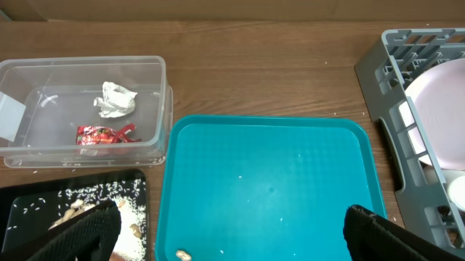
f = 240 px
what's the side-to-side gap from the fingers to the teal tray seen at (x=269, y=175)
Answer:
From here, 7.1 cm right.
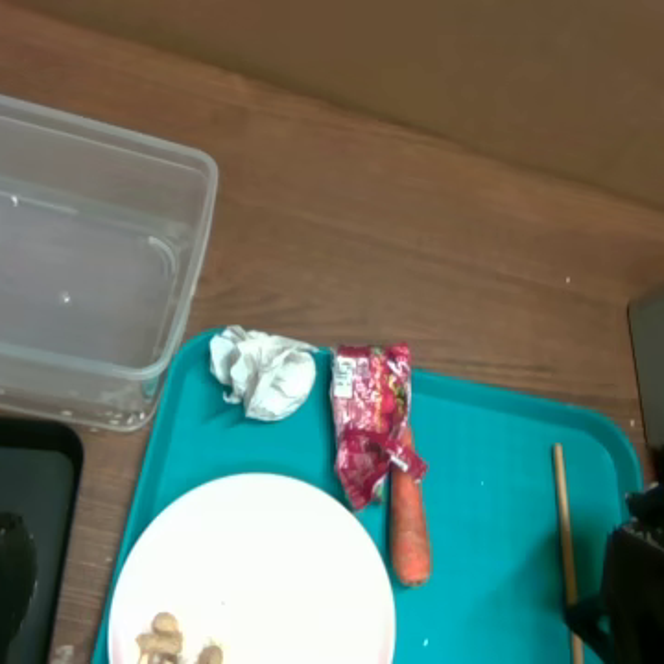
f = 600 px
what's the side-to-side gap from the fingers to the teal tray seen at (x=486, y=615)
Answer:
From here, 12.4 cm right.
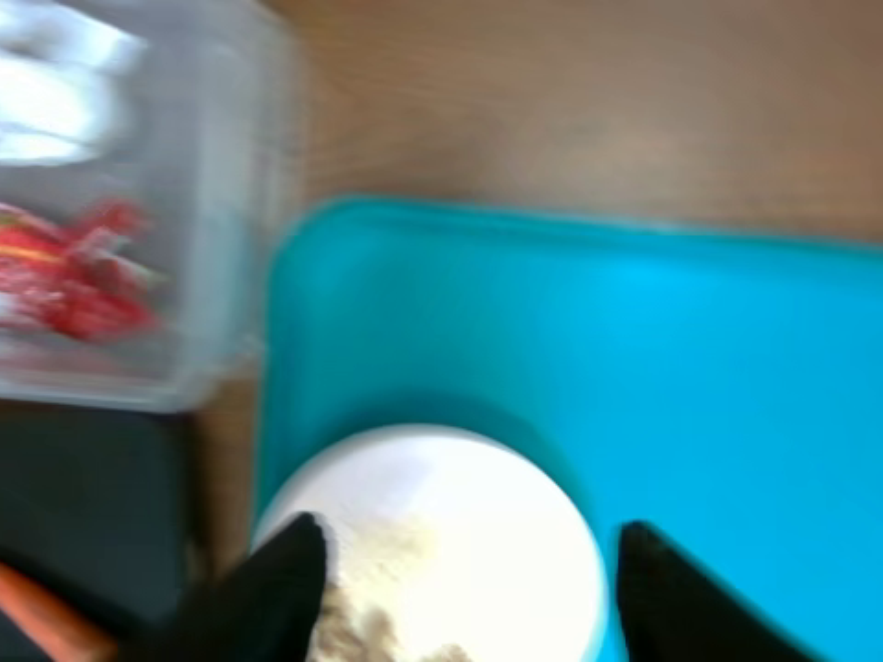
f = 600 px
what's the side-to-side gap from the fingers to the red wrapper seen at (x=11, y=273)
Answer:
From here, 23.3 cm left.
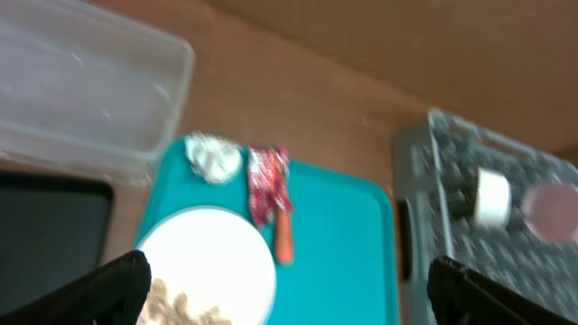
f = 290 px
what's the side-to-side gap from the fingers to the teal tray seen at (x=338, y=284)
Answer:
From here, 7.8 cm right.
